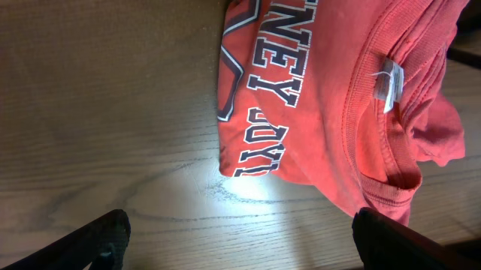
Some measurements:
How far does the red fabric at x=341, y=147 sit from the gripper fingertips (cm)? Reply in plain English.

The red fabric at x=341, y=147 is 12.3 centimeters away.

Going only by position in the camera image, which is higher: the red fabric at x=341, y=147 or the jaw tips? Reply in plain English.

The red fabric at x=341, y=147 is higher in the camera image.

